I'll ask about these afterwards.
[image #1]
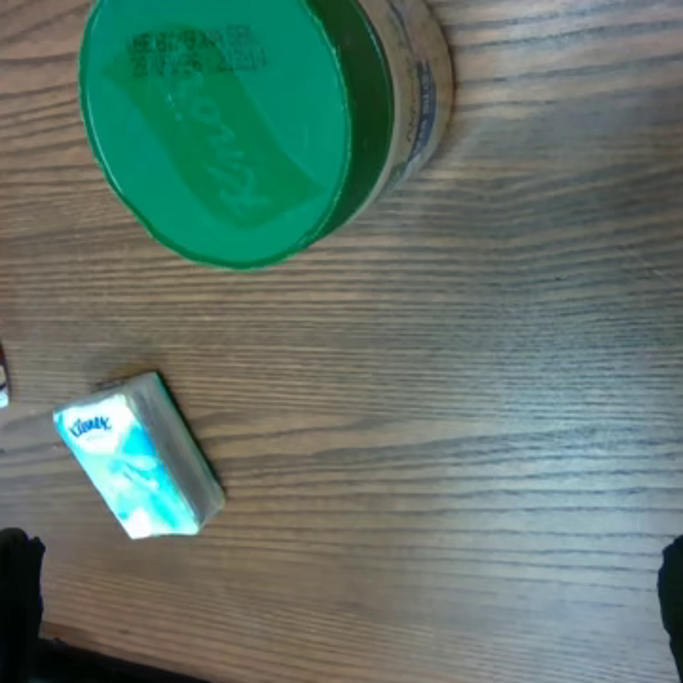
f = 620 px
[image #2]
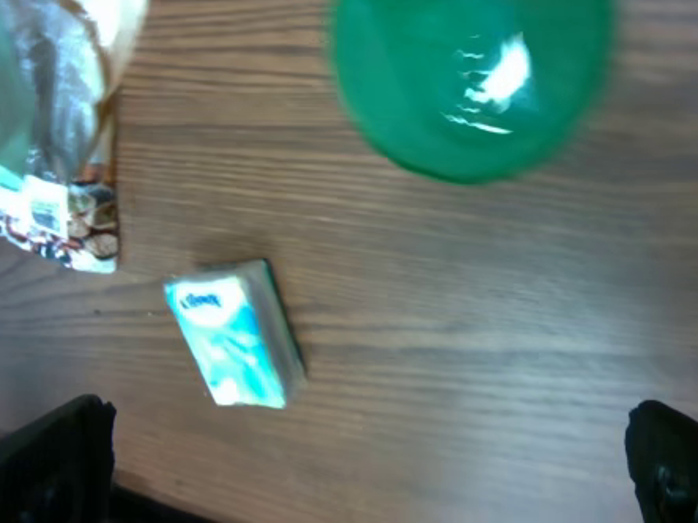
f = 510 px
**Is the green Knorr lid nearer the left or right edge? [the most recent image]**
right

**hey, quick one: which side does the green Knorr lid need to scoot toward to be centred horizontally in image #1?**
right

